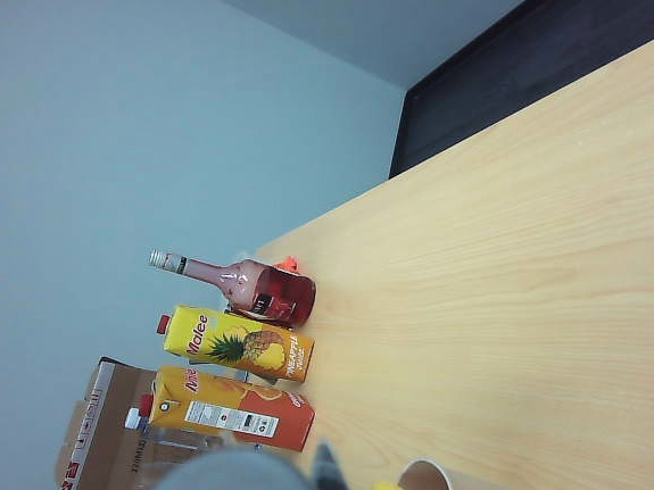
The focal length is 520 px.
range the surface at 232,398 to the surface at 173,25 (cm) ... 150
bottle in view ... True.
